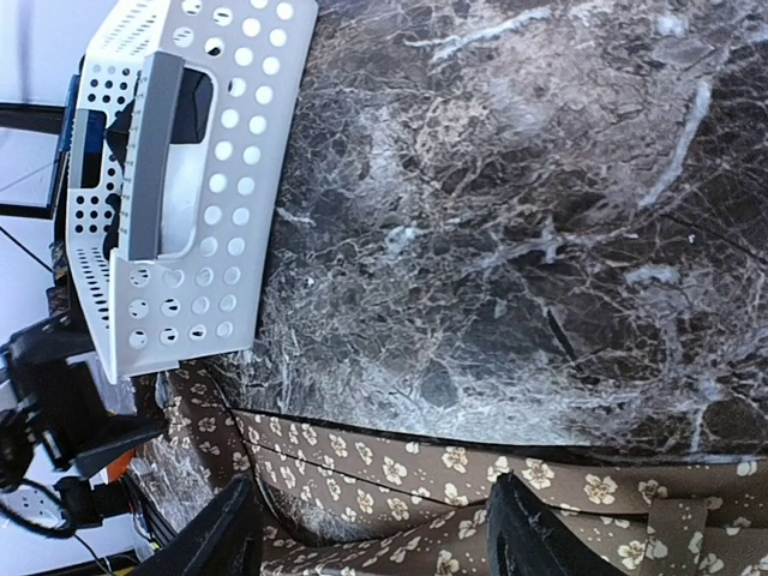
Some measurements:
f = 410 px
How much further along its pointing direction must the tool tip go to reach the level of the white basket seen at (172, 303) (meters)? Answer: Estimated 0.091 meters.
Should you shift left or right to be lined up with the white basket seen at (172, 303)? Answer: Left, judging by the image.
